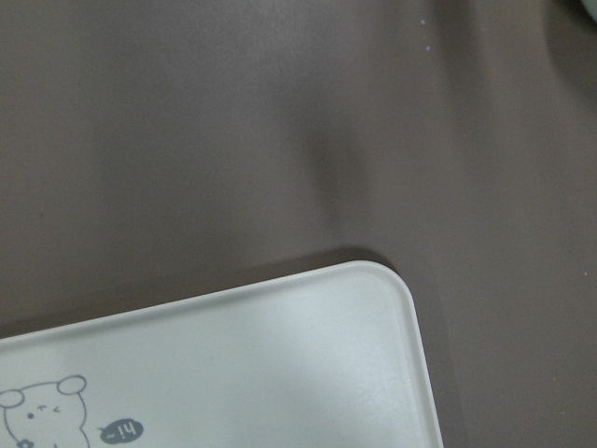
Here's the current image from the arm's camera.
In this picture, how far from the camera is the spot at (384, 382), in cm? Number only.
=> 28.7
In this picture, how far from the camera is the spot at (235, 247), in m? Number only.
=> 0.280
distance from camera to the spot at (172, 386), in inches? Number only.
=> 11.1
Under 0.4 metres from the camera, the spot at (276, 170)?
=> yes
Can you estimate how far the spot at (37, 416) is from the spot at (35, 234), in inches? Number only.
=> 4.7
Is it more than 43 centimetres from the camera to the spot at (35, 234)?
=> no
